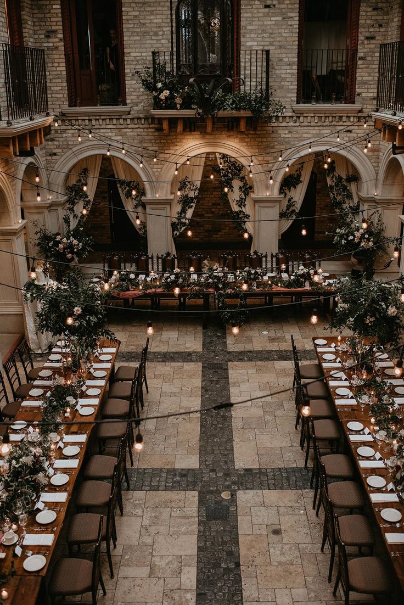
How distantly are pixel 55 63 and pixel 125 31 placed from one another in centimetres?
167

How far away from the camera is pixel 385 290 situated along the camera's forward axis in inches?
352

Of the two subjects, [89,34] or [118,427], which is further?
[89,34]

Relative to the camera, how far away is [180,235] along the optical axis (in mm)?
18750

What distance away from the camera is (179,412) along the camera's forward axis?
33.2 feet

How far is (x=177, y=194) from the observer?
49.5ft

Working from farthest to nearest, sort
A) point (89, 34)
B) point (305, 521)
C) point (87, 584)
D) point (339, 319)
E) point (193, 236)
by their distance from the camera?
point (193, 236)
point (89, 34)
point (339, 319)
point (305, 521)
point (87, 584)

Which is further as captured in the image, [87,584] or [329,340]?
[329,340]

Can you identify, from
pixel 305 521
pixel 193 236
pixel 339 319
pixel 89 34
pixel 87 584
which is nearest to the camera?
pixel 87 584

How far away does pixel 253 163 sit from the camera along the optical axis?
14320mm

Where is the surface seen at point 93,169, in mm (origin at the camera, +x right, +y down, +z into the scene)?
(-2581, -3169, 15125)

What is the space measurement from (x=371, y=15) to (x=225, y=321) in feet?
23.3

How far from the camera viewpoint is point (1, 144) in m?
10.5

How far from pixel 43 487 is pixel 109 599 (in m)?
1.34

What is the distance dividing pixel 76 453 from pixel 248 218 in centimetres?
884

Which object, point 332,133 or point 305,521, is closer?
point 305,521

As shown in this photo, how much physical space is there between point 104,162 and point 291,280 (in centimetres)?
765

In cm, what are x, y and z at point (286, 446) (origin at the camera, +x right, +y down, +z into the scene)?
(121, 206, 909)

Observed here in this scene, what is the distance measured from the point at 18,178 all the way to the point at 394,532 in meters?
9.03

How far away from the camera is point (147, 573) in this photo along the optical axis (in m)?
6.83

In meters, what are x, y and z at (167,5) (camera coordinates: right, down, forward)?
(-0.73, -6.21, 13.30)

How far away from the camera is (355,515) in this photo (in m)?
6.89

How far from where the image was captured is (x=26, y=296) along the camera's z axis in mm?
10336
